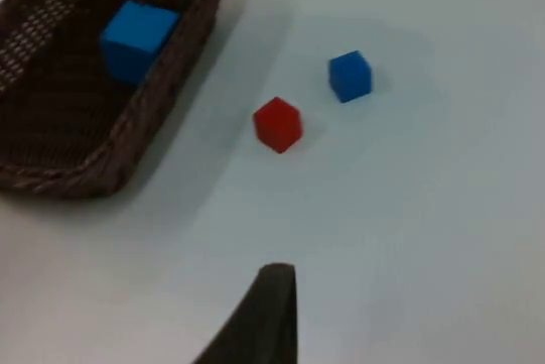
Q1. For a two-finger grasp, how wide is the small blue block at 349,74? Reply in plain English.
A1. Close to 3.9 centimetres.

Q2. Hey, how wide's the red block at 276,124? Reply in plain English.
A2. 3.9 centimetres wide.

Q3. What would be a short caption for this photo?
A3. Colored blocks and a woven basket

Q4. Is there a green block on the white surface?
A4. No, there is no green block on the white surface.

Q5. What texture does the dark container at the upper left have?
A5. A woven, wicker-like texture

